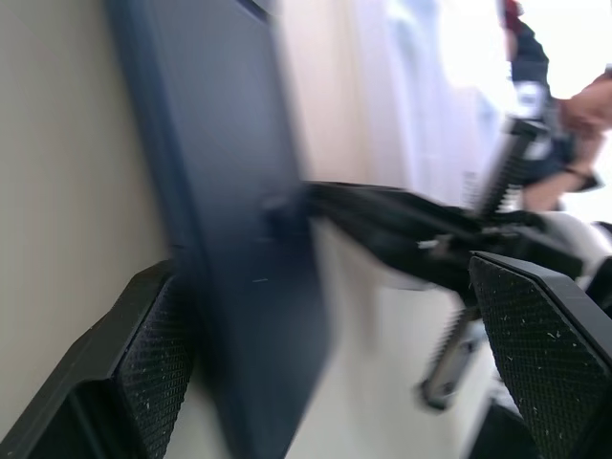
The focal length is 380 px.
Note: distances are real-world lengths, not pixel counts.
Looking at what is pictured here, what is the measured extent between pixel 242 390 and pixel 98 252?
4.5 centimetres

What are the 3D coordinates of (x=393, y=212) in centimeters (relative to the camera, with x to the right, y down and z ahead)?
(3.4, -0.7, 14.6)

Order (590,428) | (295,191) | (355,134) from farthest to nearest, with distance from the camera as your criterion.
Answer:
(355,134), (295,191), (590,428)

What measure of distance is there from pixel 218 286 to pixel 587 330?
0.069 m

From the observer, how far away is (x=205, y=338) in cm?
8.3

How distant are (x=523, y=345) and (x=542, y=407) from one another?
11mm

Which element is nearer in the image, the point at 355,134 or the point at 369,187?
the point at 369,187

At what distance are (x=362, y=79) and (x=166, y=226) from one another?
165 mm

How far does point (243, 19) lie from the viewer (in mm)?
112

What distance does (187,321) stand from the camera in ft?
0.267

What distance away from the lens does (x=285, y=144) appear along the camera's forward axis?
0.131 m

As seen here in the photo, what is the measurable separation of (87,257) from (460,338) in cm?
13.4

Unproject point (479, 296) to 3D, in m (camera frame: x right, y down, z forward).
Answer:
(0.045, 0.017, 0.096)

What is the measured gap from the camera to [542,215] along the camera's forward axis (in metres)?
0.181

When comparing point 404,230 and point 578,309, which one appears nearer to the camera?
point 578,309

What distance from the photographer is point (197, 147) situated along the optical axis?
8.1 centimetres

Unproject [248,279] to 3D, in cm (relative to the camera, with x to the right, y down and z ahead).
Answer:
(-1.4, 1.2, 9.4)

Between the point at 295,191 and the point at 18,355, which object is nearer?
the point at 18,355

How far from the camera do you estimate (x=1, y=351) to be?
0.070 metres

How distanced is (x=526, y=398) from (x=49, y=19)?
12.4 cm

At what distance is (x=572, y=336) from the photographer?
0.200 ft

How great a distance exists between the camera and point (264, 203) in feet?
0.358

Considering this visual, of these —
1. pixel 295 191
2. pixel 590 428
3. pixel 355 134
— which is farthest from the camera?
pixel 355 134
